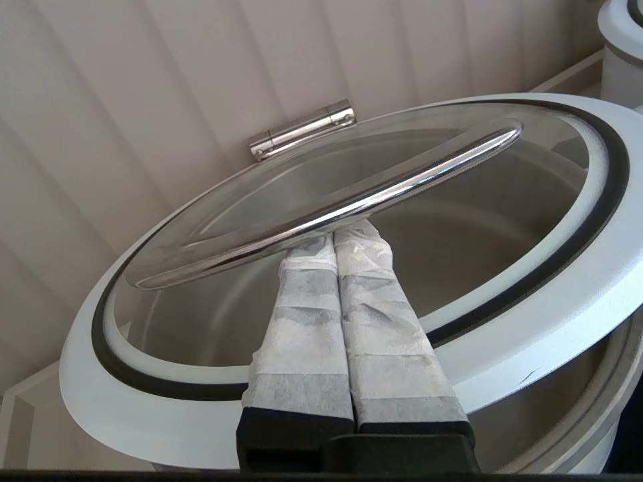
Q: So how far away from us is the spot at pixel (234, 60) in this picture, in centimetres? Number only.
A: 41.9
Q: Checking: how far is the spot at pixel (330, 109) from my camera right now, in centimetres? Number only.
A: 47.4
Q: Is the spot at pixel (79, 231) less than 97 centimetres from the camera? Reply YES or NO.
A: YES
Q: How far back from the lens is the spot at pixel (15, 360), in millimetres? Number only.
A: 470
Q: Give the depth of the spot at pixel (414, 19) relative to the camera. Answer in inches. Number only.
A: 18.5
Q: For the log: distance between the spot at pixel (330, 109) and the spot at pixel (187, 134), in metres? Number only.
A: 0.154
